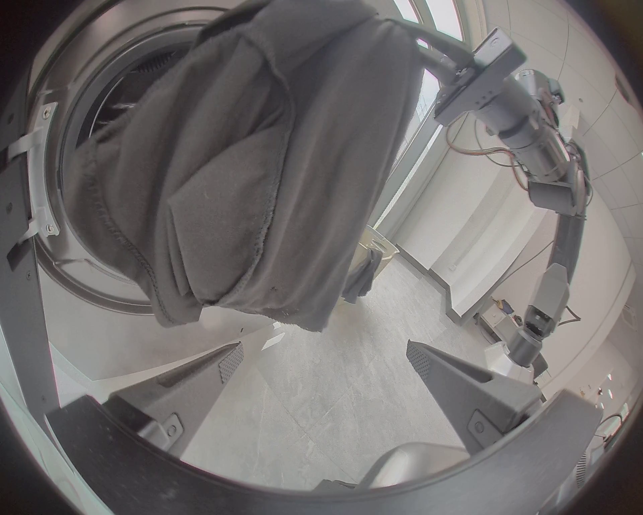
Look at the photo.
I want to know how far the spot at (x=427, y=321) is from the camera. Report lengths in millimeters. 1199 mm
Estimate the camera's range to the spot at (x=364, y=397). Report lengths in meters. 0.506 m
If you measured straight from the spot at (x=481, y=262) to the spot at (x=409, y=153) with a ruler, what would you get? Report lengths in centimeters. 148.1 cm
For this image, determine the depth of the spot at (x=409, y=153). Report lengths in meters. 1.573 m
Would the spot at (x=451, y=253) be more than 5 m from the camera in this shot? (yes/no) no
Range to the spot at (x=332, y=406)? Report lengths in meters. 0.438 m
